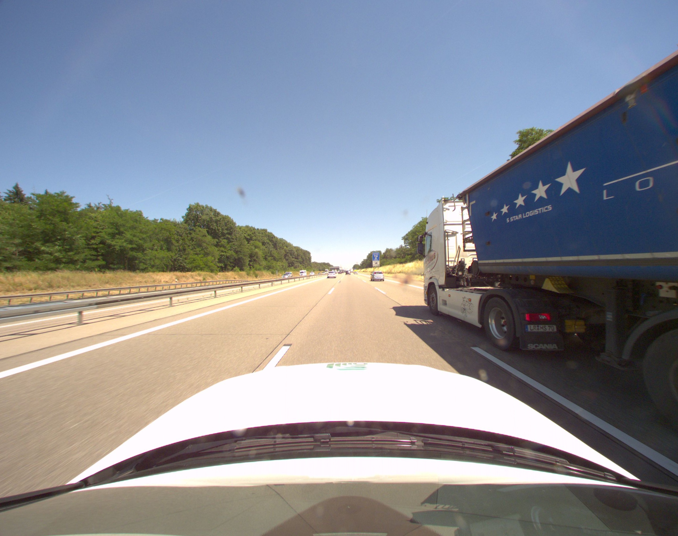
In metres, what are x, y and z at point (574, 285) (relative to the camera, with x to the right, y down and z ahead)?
(3.75, 0.31, 4.12)

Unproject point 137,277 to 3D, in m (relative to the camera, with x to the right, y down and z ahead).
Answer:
(-29.65, 1.53, 36.49)

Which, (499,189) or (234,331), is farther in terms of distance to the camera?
(234,331)

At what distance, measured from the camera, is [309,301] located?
12.8m

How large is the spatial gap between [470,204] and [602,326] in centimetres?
457

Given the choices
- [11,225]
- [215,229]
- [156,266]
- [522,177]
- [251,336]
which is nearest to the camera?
[522,177]

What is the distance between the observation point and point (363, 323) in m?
7.44

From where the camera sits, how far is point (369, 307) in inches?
420

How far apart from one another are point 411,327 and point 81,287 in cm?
3684

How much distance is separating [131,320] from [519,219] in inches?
438

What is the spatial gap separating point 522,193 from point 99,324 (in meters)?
11.5

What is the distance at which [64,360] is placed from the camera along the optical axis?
14.6 ft

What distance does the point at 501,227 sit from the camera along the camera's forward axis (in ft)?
15.4

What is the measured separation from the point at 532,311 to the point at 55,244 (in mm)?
54213

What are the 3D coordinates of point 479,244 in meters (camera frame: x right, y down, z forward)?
(3.67, -0.59, 6.84)

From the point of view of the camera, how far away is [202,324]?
7.52 meters

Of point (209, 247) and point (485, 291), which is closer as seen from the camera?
point (485, 291)

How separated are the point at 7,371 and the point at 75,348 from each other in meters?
1.17

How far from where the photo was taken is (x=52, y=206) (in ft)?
117

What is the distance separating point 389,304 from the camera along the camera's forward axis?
11331mm

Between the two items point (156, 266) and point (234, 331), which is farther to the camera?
point (156, 266)

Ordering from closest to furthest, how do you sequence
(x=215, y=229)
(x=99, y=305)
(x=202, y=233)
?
1. (x=99, y=305)
2. (x=202, y=233)
3. (x=215, y=229)

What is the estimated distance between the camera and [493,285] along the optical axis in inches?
291
